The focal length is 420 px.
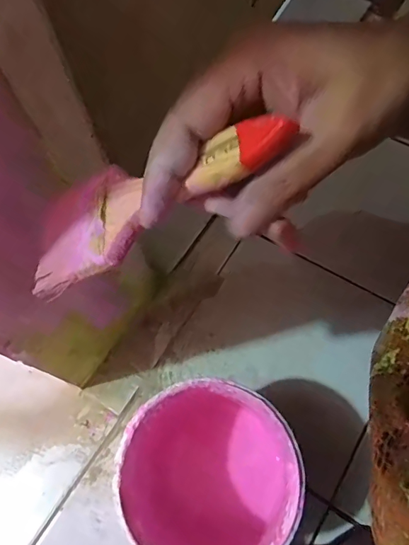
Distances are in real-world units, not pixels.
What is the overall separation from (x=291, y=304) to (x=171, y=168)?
1.713 ft

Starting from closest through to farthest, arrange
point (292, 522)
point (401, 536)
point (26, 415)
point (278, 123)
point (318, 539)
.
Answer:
point (278, 123)
point (401, 536)
point (292, 522)
point (318, 539)
point (26, 415)

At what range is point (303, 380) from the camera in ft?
1.995

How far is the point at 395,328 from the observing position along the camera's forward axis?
299 mm

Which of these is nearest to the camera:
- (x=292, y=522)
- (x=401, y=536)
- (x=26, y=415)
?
(x=401, y=536)

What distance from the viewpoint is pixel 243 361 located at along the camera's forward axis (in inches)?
24.66

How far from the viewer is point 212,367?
2.032ft

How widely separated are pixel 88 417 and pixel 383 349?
0.456 meters

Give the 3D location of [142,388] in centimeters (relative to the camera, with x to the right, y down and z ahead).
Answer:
(-9.3, 17.4, 62.7)

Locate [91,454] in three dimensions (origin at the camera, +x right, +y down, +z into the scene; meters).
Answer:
(-0.160, 0.259, 0.592)

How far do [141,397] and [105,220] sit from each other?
45.6cm

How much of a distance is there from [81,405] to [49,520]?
0.151 meters

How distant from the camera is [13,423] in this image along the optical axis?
611 mm

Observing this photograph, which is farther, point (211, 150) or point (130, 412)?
point (130, 412)

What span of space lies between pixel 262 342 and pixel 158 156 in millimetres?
502

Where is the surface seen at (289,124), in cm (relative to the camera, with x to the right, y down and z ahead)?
(3.3, -5.7, 16.1)

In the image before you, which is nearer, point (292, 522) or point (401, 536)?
point (401, 536)

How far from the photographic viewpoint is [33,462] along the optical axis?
593 millimetres

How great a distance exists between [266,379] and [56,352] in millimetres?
299

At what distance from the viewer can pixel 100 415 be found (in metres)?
0.611

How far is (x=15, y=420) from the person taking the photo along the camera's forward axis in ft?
2.006

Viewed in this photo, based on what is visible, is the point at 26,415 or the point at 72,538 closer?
the point at 72,538

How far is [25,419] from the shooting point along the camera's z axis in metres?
0.611
